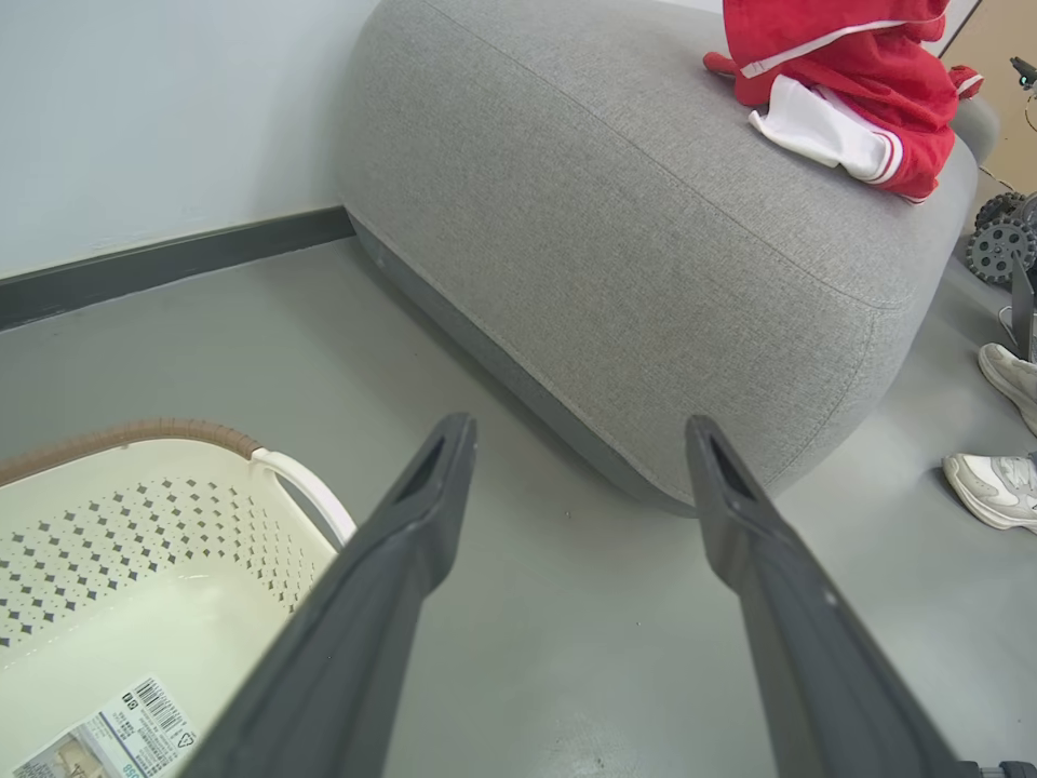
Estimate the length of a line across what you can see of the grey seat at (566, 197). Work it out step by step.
Actual span ≈ 52.2 cm
Opposite edges: (344, 81), (896, 370)
Apparent span = √((896 − 344)² + (370 − 81)²) = 623 px
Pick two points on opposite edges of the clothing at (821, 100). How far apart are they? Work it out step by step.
Actual span ≈ 16.7 cm
Opposite edges: (738, 100), (956, 100)
Apparent span = 956 − 738 = 218 px
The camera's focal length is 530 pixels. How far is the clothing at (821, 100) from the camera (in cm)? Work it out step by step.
Depth = focal length × actual span / apparent span = 530 × 16.7 / 218 = 40.6 cm
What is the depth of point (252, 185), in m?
0.53
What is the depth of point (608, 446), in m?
0.47
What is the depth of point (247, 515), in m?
0.34
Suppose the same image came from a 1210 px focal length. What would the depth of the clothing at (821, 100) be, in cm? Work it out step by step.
Depth = focal length × actual span / apparent span = 1210 × 16.7 / 218 = 92.7 cm
